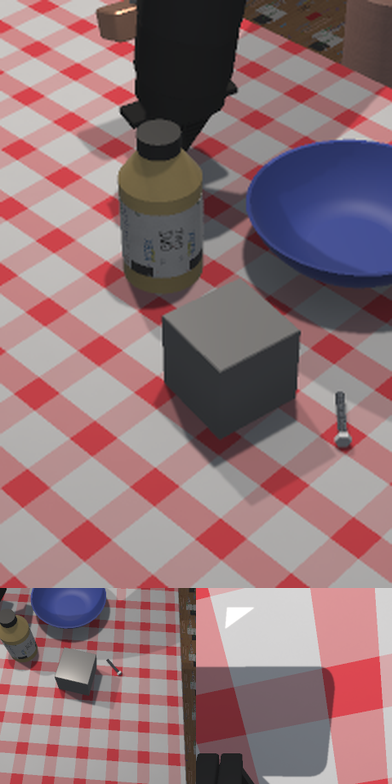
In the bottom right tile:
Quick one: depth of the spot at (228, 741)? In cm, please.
11.1 cm.
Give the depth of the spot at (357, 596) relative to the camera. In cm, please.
Depth: 9.9 cm.
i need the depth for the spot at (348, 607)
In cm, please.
Roughly 10.0 cm.
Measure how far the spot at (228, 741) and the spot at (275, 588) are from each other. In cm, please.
6.3 cm
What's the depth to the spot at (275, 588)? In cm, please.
I'd say 9.4 cm.
